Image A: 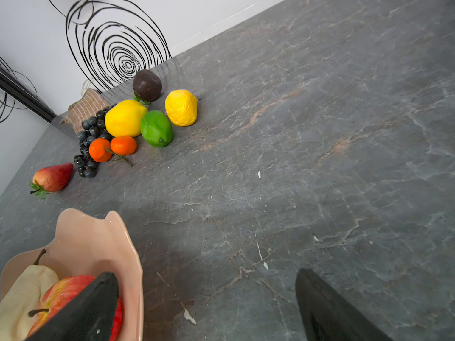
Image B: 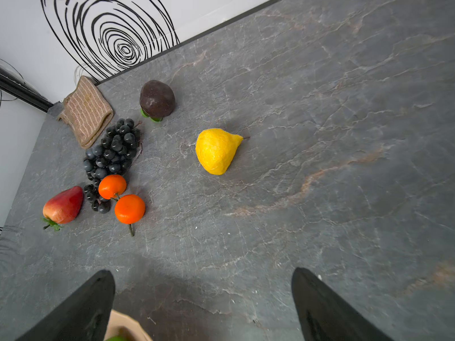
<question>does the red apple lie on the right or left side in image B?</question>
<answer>Left</answer>
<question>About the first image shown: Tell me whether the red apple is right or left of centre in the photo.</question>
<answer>Left</answer>
